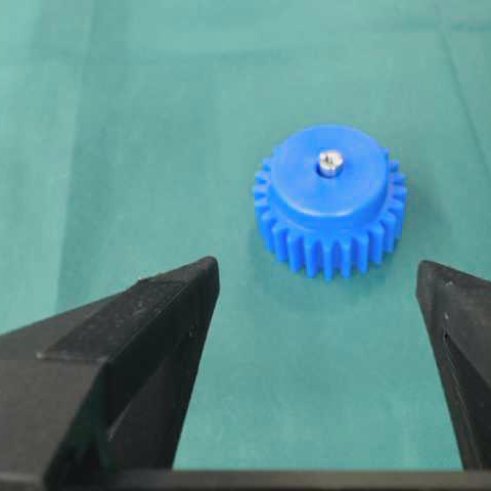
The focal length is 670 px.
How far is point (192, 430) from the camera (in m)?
0.307
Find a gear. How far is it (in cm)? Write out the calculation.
Position in the image: (329, 202)
Endpoints: (330, 125), (330, 277)
Span in the image = 277 - 125 = 152 px
Actual span ≈ 7.9 cm
Depth = focal length × actual span / span in the image = 670 × 7.9 / 152 = 34.8 cm
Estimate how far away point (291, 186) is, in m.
0.324
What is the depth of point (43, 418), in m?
0.079
